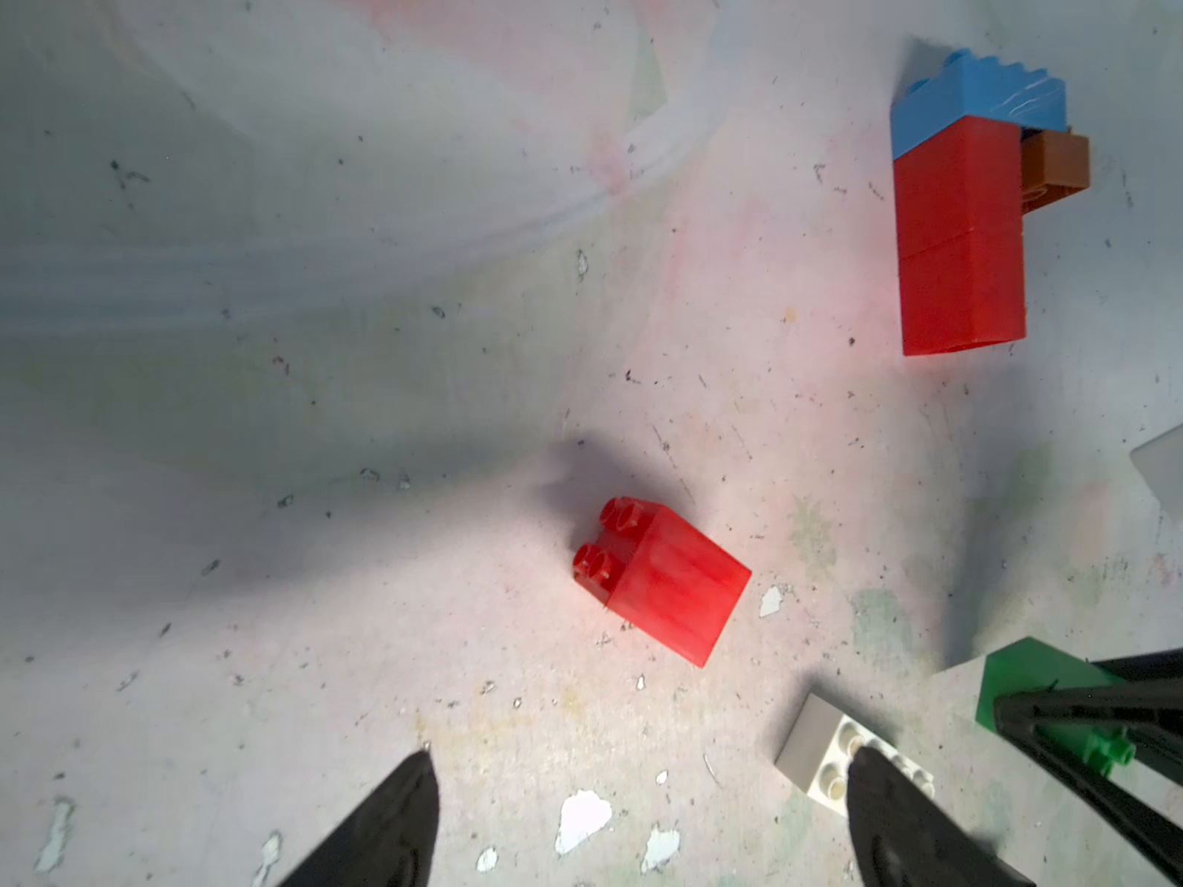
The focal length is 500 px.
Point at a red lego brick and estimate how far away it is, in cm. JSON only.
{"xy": [660, 574], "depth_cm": 14.2}
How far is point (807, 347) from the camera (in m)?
0.20
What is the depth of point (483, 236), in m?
0.15
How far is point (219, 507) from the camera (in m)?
0.13
